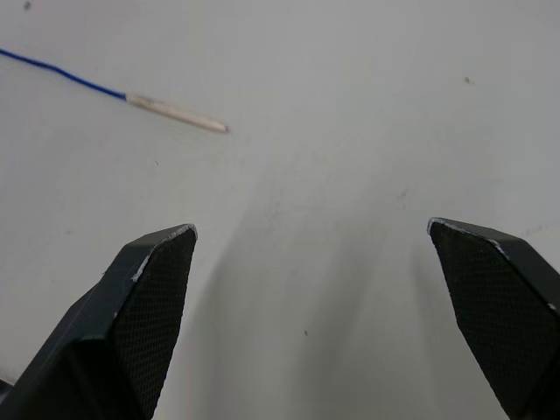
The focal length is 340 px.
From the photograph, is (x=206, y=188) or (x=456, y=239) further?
(x=206, y=188)

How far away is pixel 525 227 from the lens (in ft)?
0.404

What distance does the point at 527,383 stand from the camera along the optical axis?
0.061 meters

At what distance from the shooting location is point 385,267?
0.394 ft

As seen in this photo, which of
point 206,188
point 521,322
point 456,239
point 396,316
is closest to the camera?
point 521,322

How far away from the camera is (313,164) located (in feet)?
0.468

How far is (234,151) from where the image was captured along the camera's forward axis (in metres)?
0.147

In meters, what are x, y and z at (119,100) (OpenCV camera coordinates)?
(-0.076, -0.051, 0.161)

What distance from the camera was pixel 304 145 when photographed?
147 mm

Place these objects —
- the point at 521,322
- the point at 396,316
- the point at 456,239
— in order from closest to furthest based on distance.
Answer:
the point at 521,322 → the point at 456,239 → the point at 396,316

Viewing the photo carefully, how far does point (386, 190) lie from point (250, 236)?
57mm

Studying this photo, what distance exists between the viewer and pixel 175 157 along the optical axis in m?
0.147

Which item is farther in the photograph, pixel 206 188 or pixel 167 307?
pixel 206 188

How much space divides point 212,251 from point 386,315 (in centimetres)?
6.4

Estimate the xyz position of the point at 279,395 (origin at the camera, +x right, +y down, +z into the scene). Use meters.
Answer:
(0.000, 0.057, 0.102)

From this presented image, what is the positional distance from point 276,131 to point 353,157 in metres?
0.036

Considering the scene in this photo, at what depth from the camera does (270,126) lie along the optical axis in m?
0.153

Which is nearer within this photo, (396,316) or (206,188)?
(396,316)

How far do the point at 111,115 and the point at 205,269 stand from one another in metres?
0.090

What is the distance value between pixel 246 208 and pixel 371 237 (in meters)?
0.049

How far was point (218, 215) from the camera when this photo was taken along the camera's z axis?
0.132 m

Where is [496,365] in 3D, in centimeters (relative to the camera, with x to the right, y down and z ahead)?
(4.5, 3.3, 7.1)
